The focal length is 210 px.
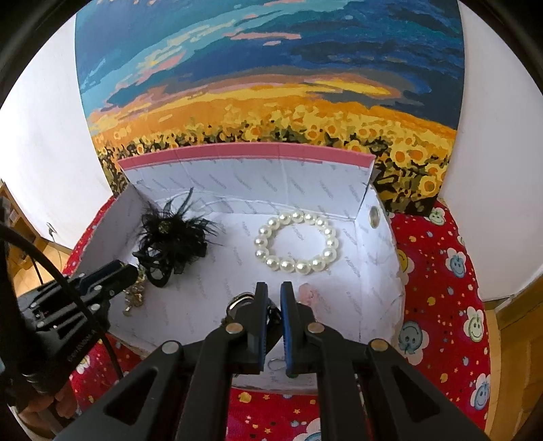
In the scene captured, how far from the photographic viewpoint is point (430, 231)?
19.4 cm

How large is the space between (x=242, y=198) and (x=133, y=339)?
0.18 meters

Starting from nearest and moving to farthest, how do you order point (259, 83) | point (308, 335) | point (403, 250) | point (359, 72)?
point (308, 335) < point (359, 72) < point (259, 83) < point (403, 250)

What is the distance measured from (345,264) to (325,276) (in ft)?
0.08

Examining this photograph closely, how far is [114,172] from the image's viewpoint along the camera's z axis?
252 mm

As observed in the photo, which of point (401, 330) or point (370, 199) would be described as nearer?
point (401, 330)

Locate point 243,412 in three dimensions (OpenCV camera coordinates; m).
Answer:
(-0.020, 0.126, 0.108)

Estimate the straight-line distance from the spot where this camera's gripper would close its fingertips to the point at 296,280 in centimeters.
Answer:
4.7

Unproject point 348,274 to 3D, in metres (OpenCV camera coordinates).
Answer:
(0.066, 0.034, 0.171)

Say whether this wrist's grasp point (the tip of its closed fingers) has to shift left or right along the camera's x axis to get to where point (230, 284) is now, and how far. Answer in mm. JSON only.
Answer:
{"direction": "left", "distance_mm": 37}

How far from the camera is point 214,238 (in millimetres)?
210

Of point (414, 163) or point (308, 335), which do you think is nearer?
point (308, 335)

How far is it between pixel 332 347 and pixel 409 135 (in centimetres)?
20.1

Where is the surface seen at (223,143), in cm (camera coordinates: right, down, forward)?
(-4.2, -7.9, 16.3)

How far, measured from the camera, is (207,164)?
18.4 centimetres

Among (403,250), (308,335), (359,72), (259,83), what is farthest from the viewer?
(403,250)

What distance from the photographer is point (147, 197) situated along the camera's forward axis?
24.1 cm

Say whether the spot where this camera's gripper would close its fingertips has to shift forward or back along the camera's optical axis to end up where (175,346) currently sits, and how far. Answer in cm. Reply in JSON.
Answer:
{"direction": "back", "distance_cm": 6.6}

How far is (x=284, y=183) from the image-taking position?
18.9cm

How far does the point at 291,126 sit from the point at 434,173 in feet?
0.55

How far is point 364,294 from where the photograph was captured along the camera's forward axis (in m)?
0.16

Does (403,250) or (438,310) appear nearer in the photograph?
(438,310)

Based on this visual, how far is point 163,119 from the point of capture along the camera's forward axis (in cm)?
18.9

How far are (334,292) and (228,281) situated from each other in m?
0.09

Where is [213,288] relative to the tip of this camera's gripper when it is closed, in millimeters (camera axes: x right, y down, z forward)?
(-53, 10, 44)

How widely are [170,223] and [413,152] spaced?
24.8 cm

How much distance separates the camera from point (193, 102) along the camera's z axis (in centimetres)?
17.3
